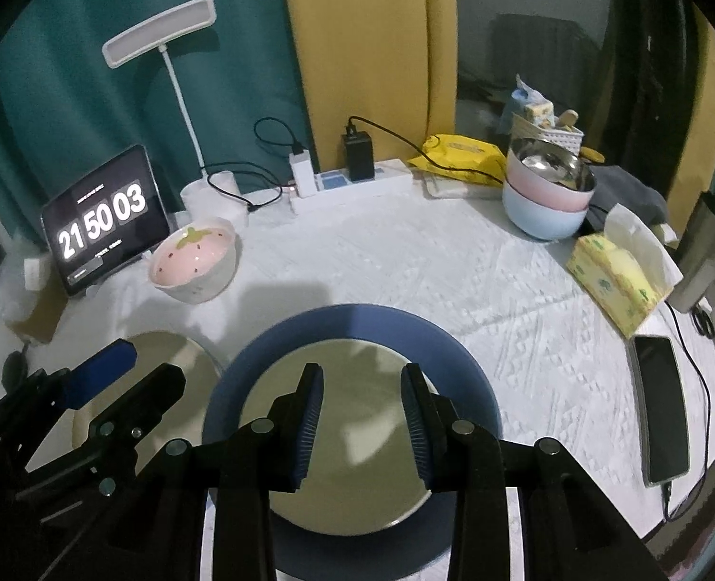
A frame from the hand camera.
How far back from the lens is the blue-rimmed plate at x=351, y=325, in m?
Answer: 0.193 m
Where along the depth axis is the spot at pixel x=442, y=458, counting from the camera, in m?
Answer: 0.069 m
Find the real distance, not the image one, between the spot at pixel x=345, y=39 and the blue-rimmed plate at x=351, y=325. (in m)
Answer: 0.364 m
Which object has the greater depth, the spot at pixel x=142, y=223 or the spot at pixel x=229, y=63?
Answer: the spot at pixel x=142, y=223
How far off is the spot at pixel x=345, y=39 from whoever took this picture, in m?
Answer: 0.282 m
the spot at pixel x=333, y=105 or the spot at pixel x=463, y=316 nearer to camera
Answer: the spot at pixel x=463, y=316
